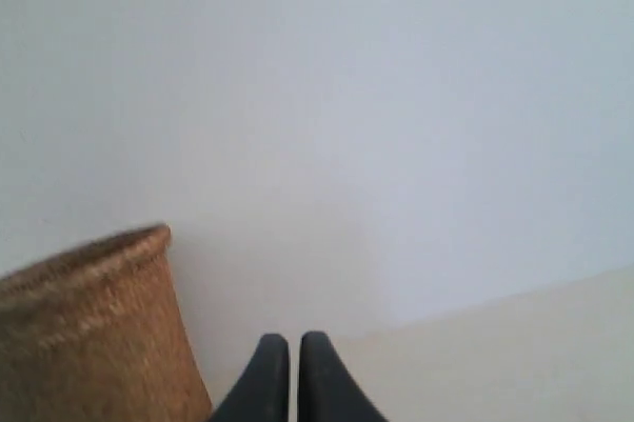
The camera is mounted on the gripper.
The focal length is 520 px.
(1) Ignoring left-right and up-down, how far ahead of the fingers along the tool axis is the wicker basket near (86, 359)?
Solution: 314 millimetres
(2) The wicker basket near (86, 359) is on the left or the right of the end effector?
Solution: left
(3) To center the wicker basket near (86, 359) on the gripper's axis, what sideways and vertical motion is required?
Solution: 189 millimetres to the left, 210 millimetres down
